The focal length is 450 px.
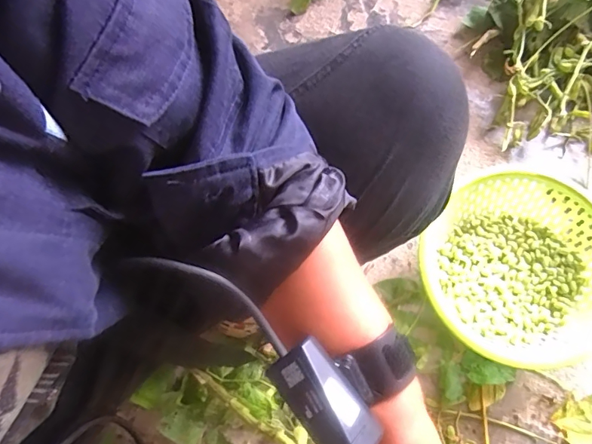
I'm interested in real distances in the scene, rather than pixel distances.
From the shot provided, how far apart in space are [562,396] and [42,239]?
662 mm

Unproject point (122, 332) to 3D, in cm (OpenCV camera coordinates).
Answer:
(-11.7, 7.7, 33.1)

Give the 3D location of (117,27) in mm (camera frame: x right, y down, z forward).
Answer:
(-71, -79, 201)

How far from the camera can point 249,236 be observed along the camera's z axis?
0.808 ft

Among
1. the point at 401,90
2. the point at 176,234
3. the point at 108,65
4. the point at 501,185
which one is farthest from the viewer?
the point at 501,185

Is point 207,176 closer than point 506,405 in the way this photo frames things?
Yes

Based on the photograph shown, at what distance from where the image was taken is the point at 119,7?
201 mm

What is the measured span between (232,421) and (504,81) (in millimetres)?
700

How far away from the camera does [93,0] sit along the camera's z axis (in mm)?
191

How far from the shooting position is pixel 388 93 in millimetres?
310

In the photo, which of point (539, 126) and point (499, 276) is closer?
point (499, 276)

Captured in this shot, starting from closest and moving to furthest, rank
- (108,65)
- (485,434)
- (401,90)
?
(108,65) → (401,90) → (485,434)

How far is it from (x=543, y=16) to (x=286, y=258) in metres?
0.73

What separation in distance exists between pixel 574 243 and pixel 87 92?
669 mm

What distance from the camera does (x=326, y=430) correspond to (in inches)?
9.28

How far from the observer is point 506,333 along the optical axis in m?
0.61

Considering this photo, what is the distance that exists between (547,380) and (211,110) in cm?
61.0

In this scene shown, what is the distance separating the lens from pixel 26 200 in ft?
0.66

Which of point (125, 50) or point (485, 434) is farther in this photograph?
point (485, 434)

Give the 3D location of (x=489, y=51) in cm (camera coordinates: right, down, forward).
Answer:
(36.0, -31.5, 80.3)

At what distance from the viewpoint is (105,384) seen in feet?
1.09

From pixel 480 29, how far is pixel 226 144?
0.72m

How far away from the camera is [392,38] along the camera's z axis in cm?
32.3
